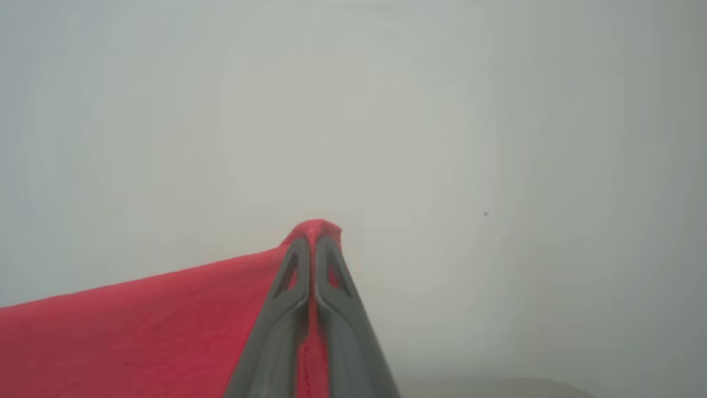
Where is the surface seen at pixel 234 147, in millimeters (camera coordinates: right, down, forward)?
(-189, -81, 524)

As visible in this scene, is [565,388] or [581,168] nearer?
[565,388]

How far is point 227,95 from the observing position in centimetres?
50.8

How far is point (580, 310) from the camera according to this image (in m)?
0.570

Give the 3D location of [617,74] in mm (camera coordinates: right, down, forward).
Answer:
(361, -169, 494)

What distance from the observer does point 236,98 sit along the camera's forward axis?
0.509 metres

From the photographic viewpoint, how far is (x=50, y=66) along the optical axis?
0.497 metres

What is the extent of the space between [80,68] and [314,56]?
1.209 feet

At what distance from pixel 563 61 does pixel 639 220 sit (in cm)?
27.6

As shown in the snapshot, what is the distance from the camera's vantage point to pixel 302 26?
488 mm

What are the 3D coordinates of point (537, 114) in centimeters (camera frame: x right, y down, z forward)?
(26.2, -11.9, 51.2)

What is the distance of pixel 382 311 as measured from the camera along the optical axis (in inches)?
22.59

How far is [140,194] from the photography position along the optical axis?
538mm

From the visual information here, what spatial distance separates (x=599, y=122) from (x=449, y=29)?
0.834ft

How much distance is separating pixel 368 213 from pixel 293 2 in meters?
0.319

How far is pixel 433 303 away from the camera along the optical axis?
571 mm

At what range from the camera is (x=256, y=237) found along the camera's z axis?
552mm

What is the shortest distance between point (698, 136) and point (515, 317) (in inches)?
14.70

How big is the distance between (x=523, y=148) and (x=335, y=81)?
0.970 ft

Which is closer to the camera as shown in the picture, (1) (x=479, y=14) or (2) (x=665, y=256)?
(1) (x=479, y=14)
